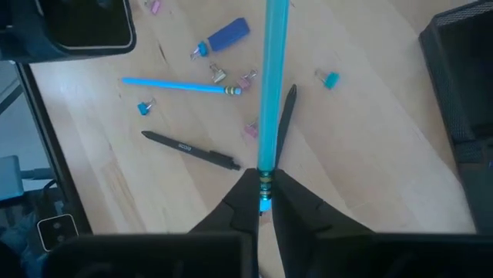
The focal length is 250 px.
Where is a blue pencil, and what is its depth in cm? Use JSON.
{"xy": [228, 89], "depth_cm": 29.2}
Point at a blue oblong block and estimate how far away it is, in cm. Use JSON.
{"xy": [235, 31], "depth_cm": 29.4}
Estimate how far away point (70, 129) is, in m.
0.391
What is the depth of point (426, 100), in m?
0.226
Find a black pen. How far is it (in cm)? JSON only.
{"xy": [218, 158], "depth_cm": 28.9}
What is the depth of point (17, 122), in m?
0.444
